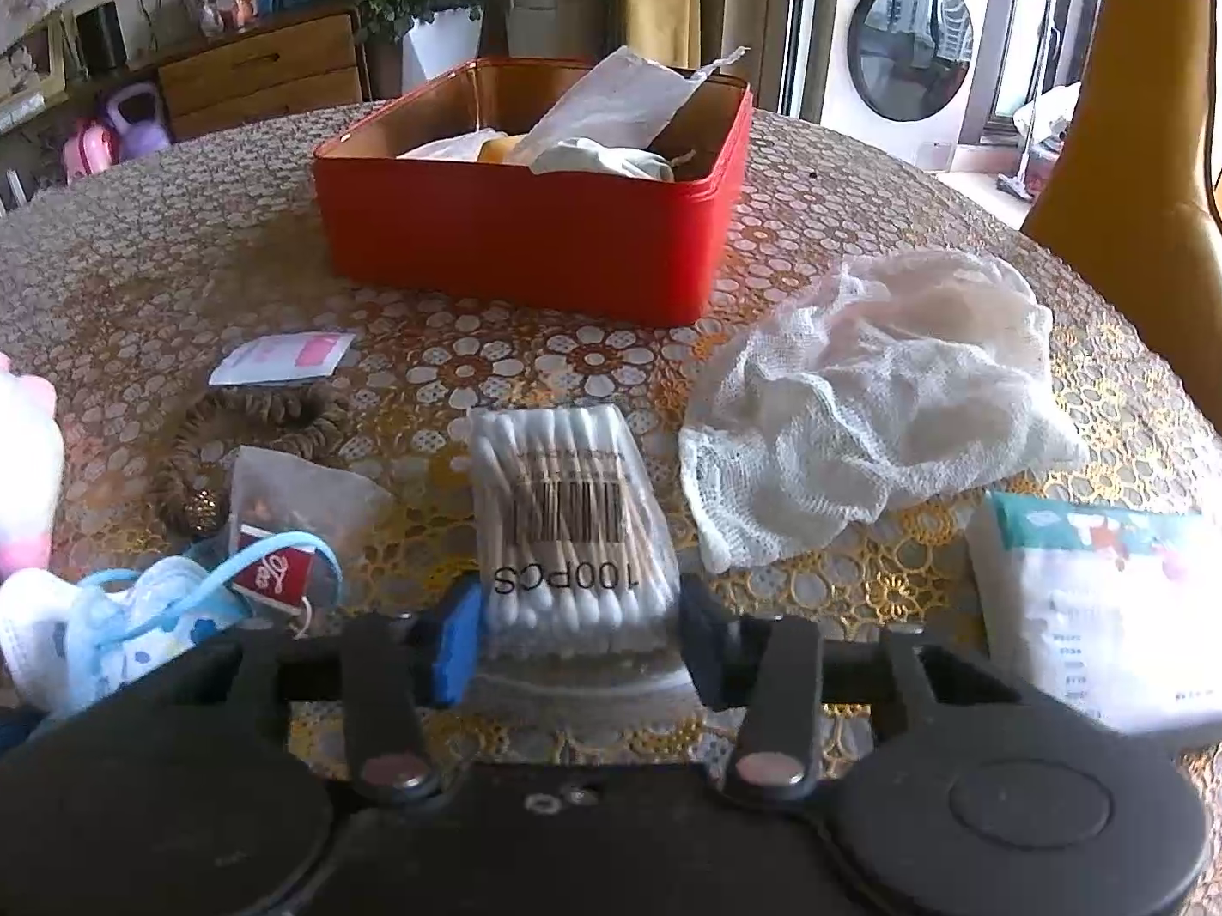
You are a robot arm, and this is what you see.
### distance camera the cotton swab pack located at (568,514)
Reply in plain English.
In this image, the depth of the cotton swab pack located at (568,514) is roughly 13.9 centimetres.

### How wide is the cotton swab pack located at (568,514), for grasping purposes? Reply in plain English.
The physical width of the cotton swab pack located at (568,514) comes out to 4.1 centimetres.

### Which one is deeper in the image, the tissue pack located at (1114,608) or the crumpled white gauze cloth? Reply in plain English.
Of the two, the crumpled white gauze cloth and the tissue pack located at (1114,608), the farther is the crumpled white gauze cloth.

